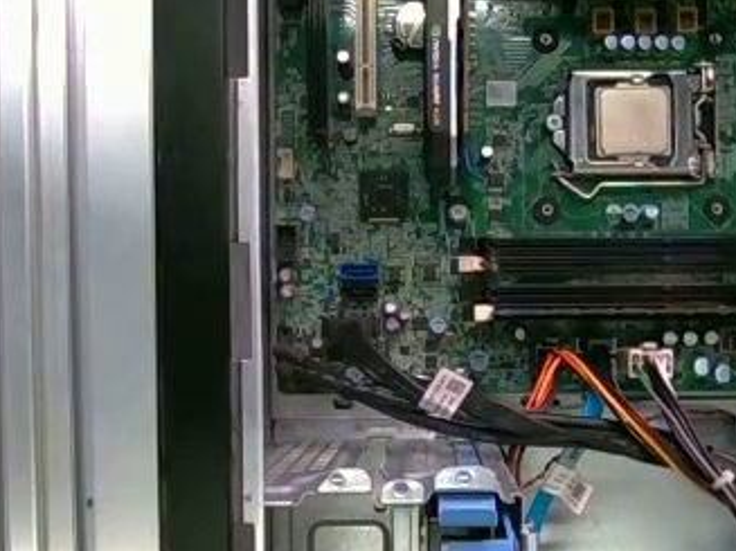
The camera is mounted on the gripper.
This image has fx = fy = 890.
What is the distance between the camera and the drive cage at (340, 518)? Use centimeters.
39.9cm.
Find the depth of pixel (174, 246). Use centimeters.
23.8cm.
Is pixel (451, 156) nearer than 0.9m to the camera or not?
Yes.
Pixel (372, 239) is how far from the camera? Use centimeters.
39.2cm.
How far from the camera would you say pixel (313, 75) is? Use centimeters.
39.5cm.
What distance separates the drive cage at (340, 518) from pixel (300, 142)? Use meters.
0.168m.
